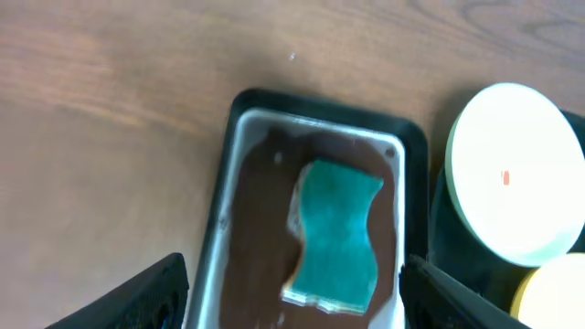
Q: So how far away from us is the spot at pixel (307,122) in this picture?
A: 29 cm
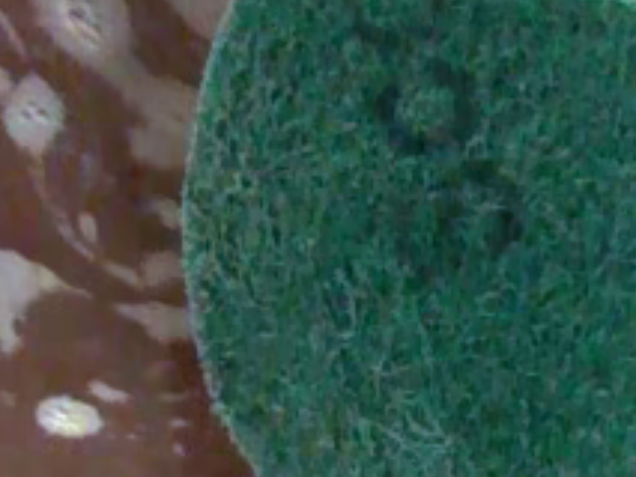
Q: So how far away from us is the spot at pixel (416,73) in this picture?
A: 8 cm
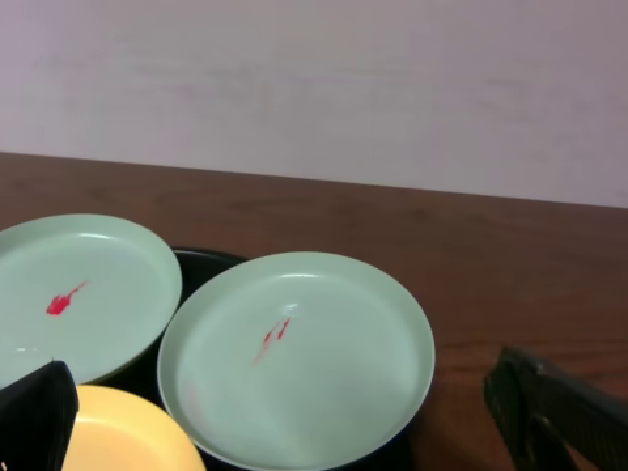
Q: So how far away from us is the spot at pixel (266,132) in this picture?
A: 59 cm
